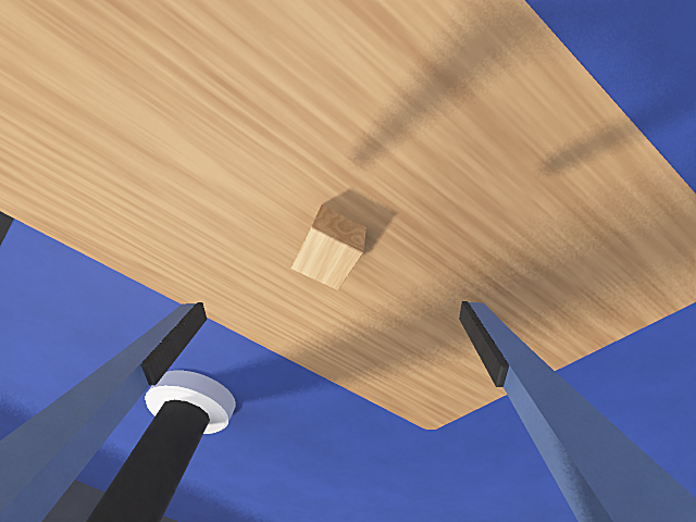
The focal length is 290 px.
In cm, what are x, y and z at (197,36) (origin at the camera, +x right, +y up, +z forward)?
(-7.3, 10.9, 14.2)

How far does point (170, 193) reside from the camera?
0.624 ft

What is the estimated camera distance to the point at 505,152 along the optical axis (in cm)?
15.6

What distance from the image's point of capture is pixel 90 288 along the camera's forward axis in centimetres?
25.0

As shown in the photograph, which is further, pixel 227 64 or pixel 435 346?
pixel 435 346

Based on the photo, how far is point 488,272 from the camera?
198 millimetres

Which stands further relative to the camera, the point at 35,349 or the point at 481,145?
the point at 35,349

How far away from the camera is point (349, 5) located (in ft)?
0.425

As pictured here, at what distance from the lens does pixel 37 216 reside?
0.212 metres

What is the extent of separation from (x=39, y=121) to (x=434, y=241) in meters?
0.249

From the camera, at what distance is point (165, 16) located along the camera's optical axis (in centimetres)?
13.9

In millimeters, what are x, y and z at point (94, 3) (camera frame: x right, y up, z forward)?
(-121, 122, 139)

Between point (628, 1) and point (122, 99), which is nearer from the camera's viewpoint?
point (628, 1)

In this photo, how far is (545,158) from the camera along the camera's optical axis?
0.510ft

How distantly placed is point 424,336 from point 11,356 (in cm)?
44.6

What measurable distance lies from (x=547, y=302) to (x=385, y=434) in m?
0.232

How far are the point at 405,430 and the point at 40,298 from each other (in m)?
0.378
